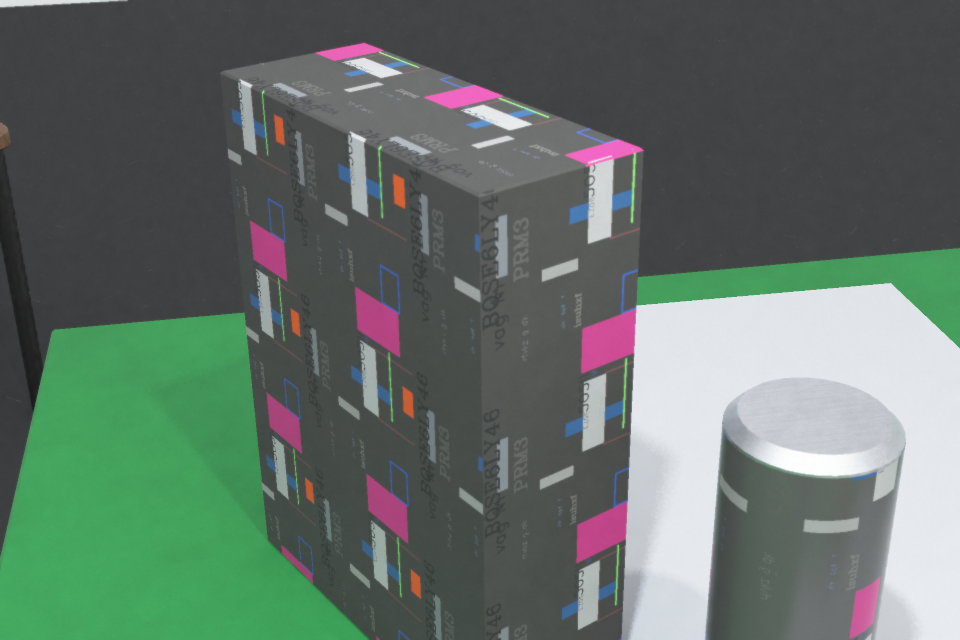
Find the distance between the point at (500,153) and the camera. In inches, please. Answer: 15.4 in
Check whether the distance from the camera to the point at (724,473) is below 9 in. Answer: no
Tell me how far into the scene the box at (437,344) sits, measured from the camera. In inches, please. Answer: 15.9 in
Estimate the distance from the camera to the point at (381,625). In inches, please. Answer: 19.5 in
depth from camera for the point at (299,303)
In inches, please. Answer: 18.7 in
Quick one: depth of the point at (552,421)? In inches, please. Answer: 16.3 in
